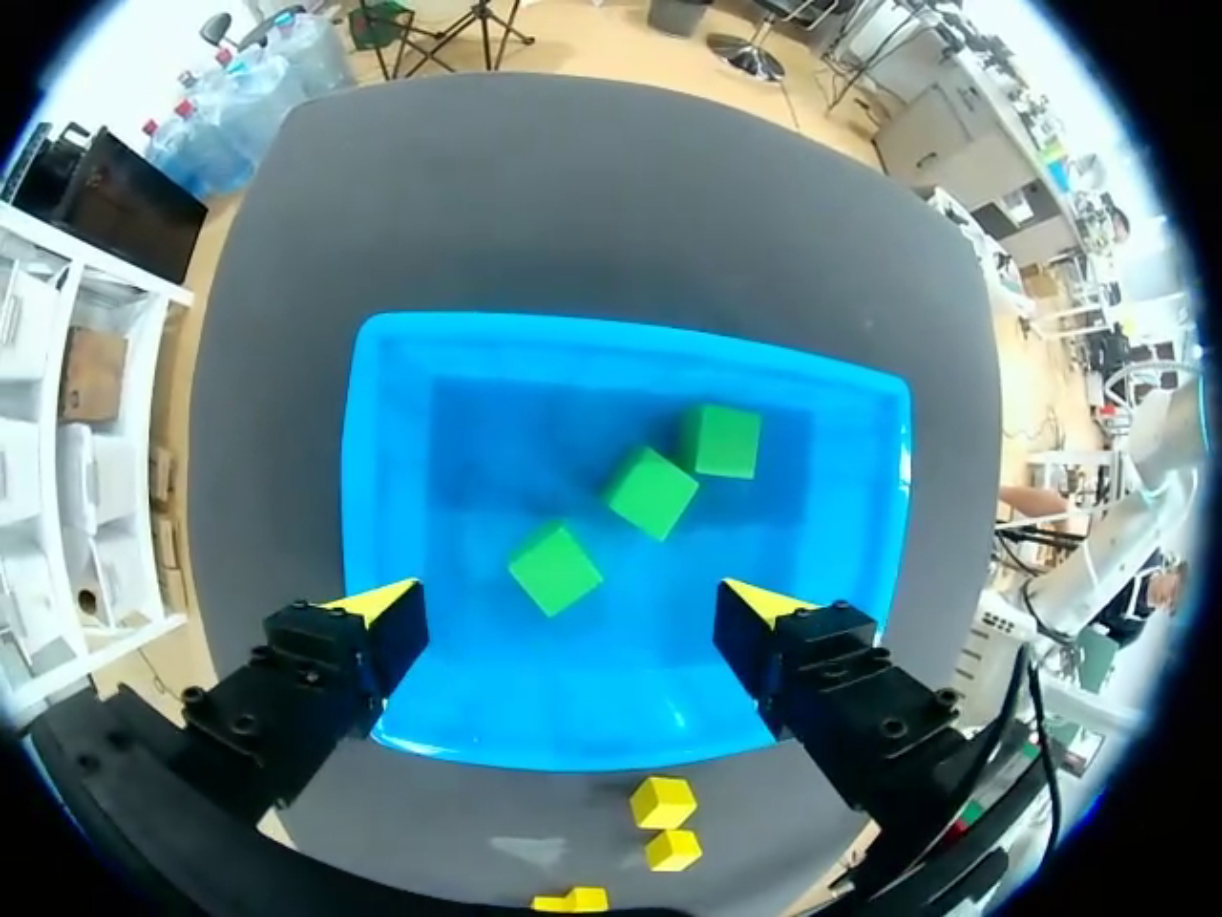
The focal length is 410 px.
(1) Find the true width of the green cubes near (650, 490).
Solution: 3.0 centimeters.
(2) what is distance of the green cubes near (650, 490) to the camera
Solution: 16.4 centimeters.
